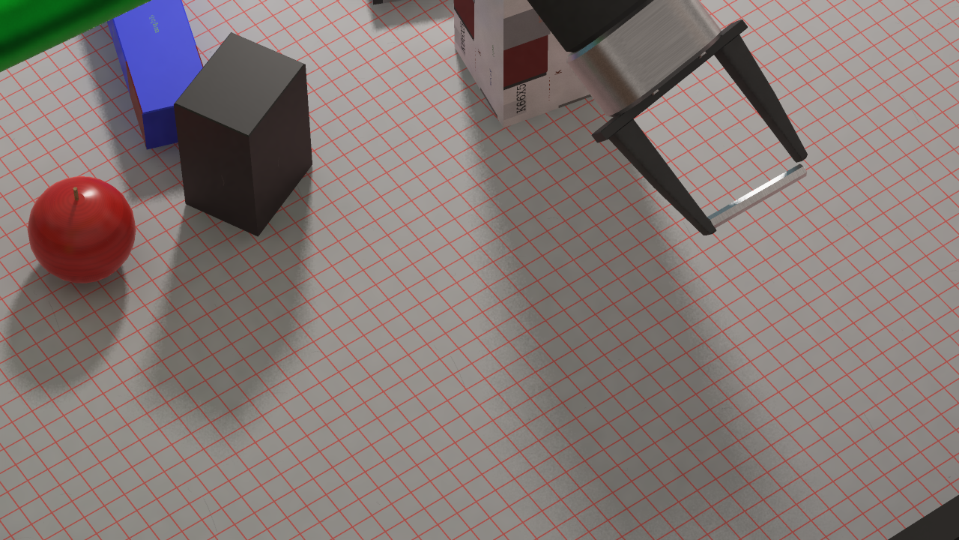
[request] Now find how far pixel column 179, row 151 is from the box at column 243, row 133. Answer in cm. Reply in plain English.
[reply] It comes to 7 centimeters.
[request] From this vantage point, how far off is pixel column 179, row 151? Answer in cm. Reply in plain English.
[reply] Close to 208 centimeters.
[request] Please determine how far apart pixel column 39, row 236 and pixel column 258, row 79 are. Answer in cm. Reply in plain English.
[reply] Around 16 centimeters.
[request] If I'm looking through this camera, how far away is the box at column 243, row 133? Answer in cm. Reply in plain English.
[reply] I'd estimate 202 centimeters.
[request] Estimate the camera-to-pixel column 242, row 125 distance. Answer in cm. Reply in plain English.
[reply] I'd say 203 centimeters.
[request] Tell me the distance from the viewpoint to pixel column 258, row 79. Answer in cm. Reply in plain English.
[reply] Looks like 205 centimeters.
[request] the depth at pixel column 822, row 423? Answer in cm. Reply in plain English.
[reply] Approximately 202 centimeters.
